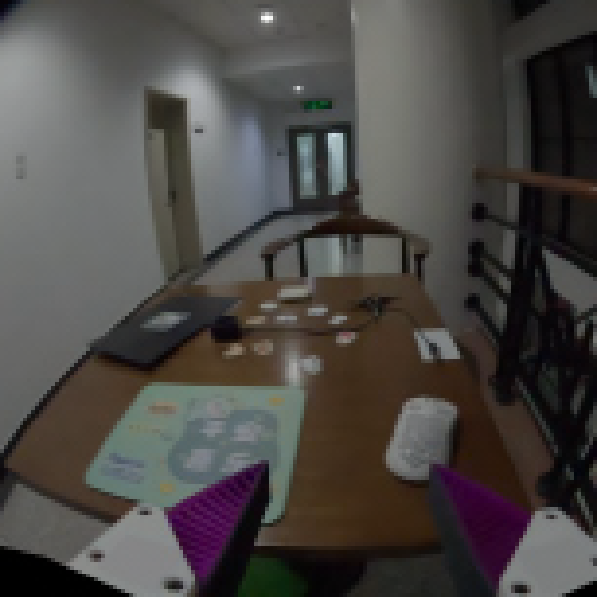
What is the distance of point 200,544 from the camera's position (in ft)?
0.27

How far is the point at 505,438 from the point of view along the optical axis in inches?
39.58

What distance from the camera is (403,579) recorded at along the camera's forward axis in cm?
69.5

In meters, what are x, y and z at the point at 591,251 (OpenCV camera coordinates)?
(4.134, -0.877, 3.548)

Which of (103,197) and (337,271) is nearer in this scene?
(103,197)

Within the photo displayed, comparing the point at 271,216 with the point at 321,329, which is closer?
the point at 321,329

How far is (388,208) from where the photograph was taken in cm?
168.2

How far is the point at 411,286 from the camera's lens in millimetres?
783

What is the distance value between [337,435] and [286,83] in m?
5.80

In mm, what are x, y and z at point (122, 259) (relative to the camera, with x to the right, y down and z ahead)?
(-1426, -355, 2487)

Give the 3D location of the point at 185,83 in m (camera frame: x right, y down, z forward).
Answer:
(-1.352, -2.442, 3.083)

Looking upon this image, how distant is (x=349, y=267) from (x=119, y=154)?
2606 millimetres

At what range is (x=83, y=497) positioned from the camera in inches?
11.17

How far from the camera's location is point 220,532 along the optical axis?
0.09 meters

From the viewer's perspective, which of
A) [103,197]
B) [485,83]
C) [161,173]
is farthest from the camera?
[161,173]

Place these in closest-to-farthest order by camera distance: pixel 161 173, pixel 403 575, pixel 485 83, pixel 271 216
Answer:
pixel 403 575 < pixel 485 83 < pixel 161 173 < pixel 271 216

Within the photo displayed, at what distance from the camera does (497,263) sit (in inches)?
52.79

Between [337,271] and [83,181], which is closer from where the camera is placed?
[83,181]

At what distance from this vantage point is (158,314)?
0.76 m

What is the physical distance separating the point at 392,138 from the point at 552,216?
497.3 centimetres

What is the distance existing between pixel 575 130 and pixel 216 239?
216.83 inches

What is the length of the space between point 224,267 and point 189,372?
3606 millimetres

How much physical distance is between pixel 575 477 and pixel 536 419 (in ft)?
1.53
